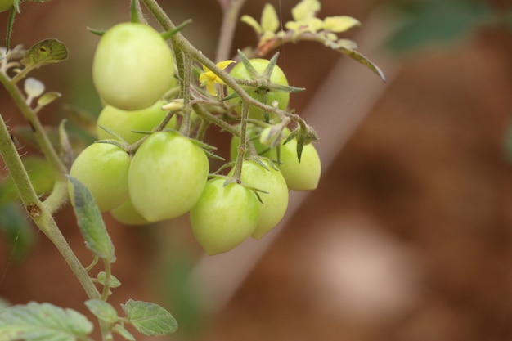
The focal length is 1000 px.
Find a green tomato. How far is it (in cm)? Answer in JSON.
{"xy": [167, 176], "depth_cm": 51.6}
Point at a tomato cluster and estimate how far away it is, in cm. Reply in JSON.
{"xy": [177, 158], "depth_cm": 51.7}
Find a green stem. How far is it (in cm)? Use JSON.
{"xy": [186, 96], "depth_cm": 52.7}
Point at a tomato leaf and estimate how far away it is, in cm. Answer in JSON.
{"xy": [91, 222], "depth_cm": 50.0}
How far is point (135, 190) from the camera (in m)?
0.524
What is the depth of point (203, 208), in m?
0.546
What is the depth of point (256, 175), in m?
0.556
